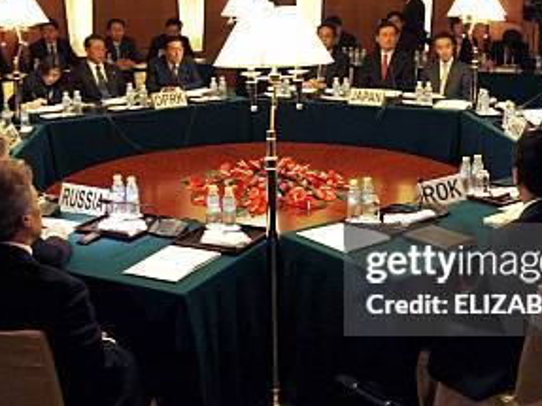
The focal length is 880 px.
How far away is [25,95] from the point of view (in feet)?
23.6

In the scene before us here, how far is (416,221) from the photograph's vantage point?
3.82 meters

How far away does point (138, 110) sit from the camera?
21.5 ft

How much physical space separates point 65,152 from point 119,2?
520 cm

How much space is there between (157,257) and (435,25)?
8494 millimetres

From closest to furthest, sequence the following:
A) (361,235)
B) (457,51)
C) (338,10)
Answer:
(361,235), (457,51), (338,10)

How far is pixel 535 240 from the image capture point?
2.97 metres

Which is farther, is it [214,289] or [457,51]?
[457,51]

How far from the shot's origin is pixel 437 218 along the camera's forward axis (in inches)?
153

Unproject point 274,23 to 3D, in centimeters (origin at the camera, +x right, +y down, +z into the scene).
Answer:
(2, -72, 347)

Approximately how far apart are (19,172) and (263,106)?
4449mm

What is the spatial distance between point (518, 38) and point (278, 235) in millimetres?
6289

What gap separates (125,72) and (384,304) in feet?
18.9

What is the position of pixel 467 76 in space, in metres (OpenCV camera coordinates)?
(1.54, -1.00, 6.88)

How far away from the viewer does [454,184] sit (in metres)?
4.10

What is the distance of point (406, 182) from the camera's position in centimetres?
542

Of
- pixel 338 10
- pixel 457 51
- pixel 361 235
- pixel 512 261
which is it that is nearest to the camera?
pixel 512 261

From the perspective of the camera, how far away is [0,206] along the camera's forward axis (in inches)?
95.1

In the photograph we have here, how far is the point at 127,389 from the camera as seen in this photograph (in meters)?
2.84

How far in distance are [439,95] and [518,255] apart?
13.0 feet

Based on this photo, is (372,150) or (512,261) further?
(372,150)

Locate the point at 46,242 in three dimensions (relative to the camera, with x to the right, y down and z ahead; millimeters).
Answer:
(-850, 149, 3301)

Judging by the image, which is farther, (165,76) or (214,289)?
(165,76)
